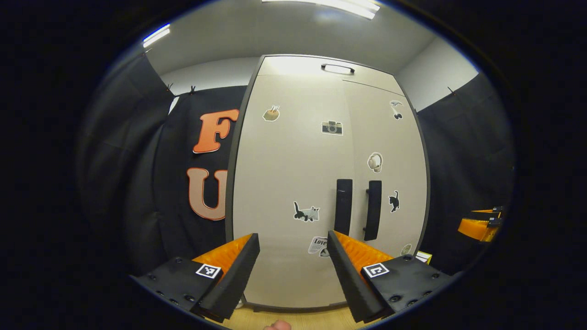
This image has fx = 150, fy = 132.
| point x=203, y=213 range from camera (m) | 0.703 |
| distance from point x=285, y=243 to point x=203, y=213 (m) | 0.688 |
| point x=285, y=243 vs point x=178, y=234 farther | point x=178, y=234 |
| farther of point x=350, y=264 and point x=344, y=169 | point x=344, y=169 |
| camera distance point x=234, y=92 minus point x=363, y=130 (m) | 0.532 |
